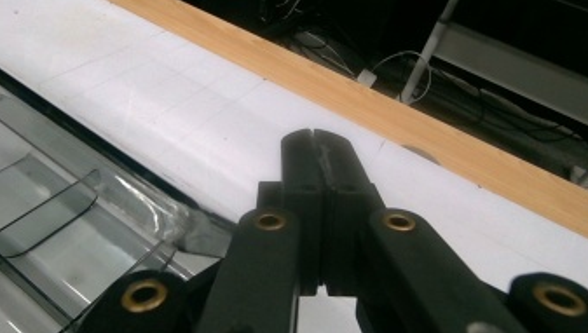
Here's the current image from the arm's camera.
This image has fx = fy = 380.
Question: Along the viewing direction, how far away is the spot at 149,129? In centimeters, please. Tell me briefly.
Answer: Relative to the camera, the spot at 149,129 sits at a depth of 26.9cm.

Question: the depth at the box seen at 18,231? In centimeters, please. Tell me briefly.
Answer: The distance between the lens and the box seen at 18,231 is 19.5cm.

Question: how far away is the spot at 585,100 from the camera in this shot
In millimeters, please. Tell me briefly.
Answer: From the lens, the spot at 585,100 is about 1349mm away.

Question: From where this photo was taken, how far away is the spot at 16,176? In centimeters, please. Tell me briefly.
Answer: In this image, the depth of the spot at 16,176 is roughly 21.8cm.

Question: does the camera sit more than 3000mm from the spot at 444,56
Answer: no

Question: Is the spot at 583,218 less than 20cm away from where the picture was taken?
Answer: no

